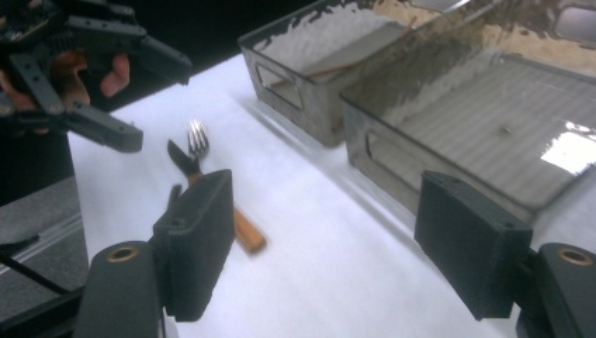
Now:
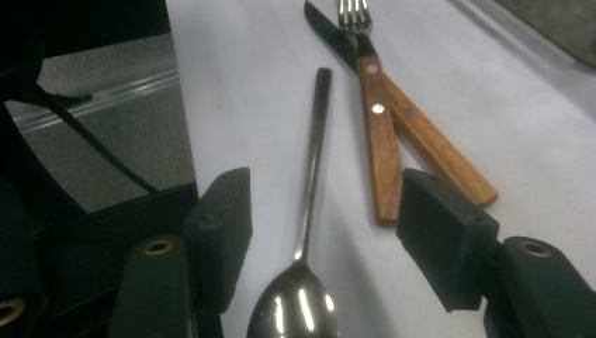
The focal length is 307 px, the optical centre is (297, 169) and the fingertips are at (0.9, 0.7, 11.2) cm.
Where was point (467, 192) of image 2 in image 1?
[245, 241]
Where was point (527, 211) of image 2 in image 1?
[286, 244]
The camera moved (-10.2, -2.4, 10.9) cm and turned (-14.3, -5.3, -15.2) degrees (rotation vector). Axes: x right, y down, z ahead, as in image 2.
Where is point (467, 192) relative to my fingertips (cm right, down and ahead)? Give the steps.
Match in image 1: (245, 241)
Lens distortion: small
Without the rotation = (245, 241) rotated by (14.3, 5.3, 15.2) degrees = (268, 152)
Parallax in x = 268 − 467 = -199 px
Pixels from centre = 268 − 297 = -29 px
Depth = (focal length × move right − pixels from centre × move ahead) / parallax = (307 × (-10.2) − (-29) × 10.9) / (-199) = (-3131.4 − (-316.1)) / (-199) = -2815.3 / (-199) = 14.1 cm
Right of the camera = (x − centre x) × depth / focal length = (467 − 297) × 14.1 / 307 = 7.8 cm
Down from the camera = (y − centre y) × depth / focal length = (192 − 169) × 14.1 / 307 = 1.1 cm
From the fingertips = (right, down, depth) − fingertips = (7.8, 1.1, 14.1) − (0.9, 0.7, 11.2) = (6.9, 0.4, 2.9) cm
Between the fingers? no
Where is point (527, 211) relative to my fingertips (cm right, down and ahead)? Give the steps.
Match in image 1: (286, 244)
Lens distortion: small
Without the rotation = (286, 244) rotated by (14.3, 5.3, 15.2) degrees = (305, 165)
Parallax in x = 305 − 527 = -222 px
Pixels from centre = 305 − 297 = 8 px
Depth = (focal length × move right − pixels from centre × move ahead) / parallax = (307 × (-10.2) − 8 × 10.9) / (-222) = (-3131.4 − 87.2) / (-222) = -3218.6 / (-222) = 14.5 cm
Right of the camera = (x − centre x) × depth / focal length = (527 − 297) × 14.5 / 307 = 10.9 cm
Down from the camera = (y − centre y) × depth / focal length = (211 − 169) × 14.5 / 307 = 2.0 cm
From the fingertips = (right, down, depth) − fingertips = (10.9, 2.0, 14.5) − (0.9, 0.7, 11.2) = (10.0, 1.3, 3.3) cm
Between the fingers? no
